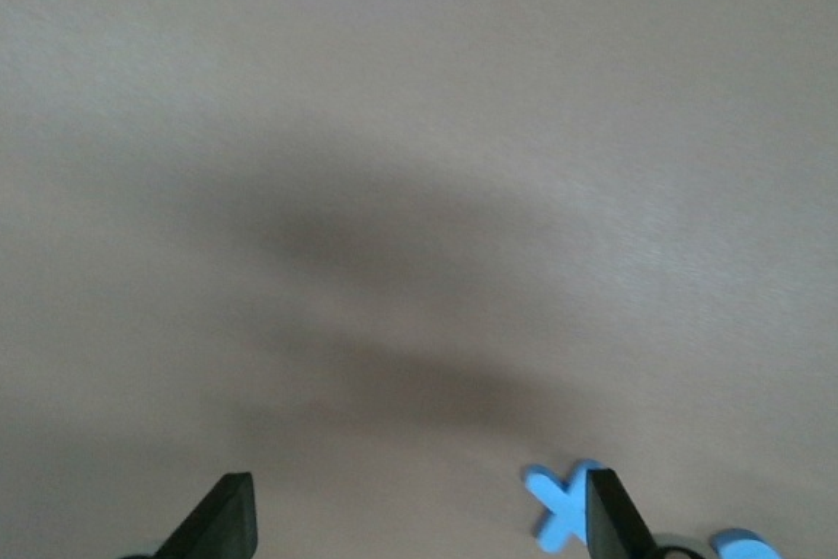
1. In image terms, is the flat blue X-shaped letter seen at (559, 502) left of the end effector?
No
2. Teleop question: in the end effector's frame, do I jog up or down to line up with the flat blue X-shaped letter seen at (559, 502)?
Down
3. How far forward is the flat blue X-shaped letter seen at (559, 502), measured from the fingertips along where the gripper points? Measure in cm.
4.4 centimetres
